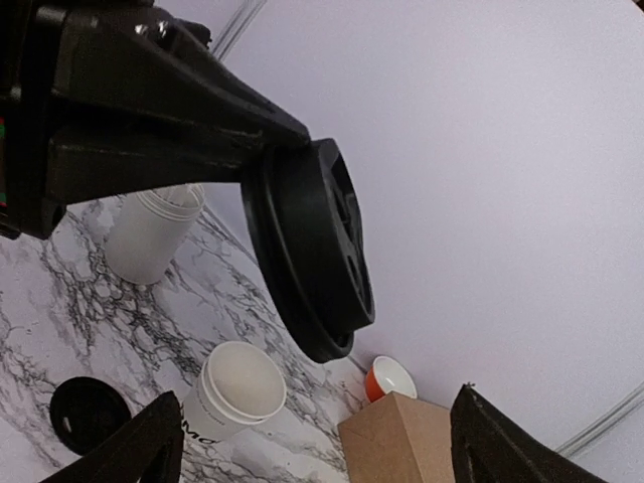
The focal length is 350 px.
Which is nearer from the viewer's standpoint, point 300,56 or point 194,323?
point 194,323

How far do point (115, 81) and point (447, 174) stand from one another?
23.63 inches

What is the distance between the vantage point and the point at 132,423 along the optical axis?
0.072m

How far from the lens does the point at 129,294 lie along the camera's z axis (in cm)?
44.4

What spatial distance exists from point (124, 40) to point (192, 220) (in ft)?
1.347

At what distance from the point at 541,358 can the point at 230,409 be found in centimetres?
60.2

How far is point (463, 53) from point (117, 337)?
720 millimetres

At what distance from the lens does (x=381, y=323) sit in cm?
67.2

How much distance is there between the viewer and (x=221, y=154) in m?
0.099

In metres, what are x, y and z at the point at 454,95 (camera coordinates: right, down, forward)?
(0.255, -0.261, 0.559)

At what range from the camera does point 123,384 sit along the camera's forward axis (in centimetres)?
33.9

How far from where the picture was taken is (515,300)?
0.568m

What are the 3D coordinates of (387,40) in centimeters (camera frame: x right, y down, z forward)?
(14.3, -38.1, 58.4)

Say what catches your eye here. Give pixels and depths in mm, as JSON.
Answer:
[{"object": "black lid", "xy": [312, 262], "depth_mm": 93}, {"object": "open cup", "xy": [235, 388], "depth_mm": 334}]

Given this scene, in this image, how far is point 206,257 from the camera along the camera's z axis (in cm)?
62.8

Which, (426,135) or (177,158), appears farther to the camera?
(426,135)

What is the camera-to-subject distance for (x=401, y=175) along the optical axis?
2.031 ft

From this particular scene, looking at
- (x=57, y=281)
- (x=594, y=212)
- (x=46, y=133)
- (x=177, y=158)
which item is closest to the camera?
(x=46, y=133)
